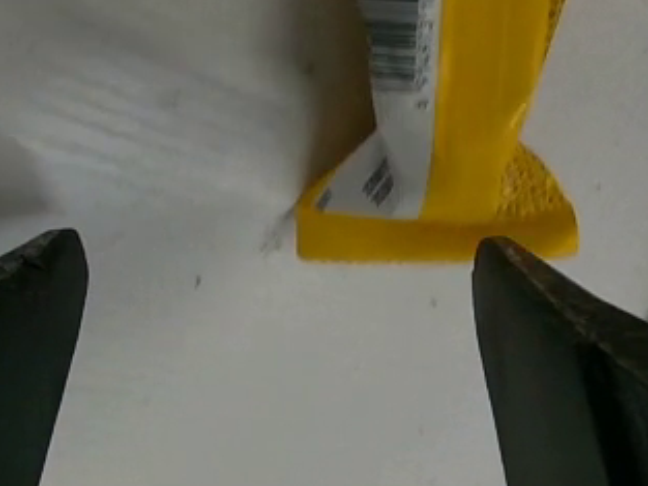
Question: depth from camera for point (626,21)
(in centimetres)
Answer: The depth of point (626,21) is 21.7 cm.

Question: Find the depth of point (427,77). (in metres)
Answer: The distance between the lens and point (427,77) is 0.150 m.

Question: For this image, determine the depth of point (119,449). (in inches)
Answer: Looking through the camera, point (119,449) is about 8.2 in away.

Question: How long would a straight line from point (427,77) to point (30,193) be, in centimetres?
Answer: Measured in 3D, the distance from point (427,77) to point (30,193) is 7.9 cm.

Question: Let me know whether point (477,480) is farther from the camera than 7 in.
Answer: Yes

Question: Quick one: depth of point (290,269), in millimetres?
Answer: The camera sees point (290,269) at a depth of 204 mm.

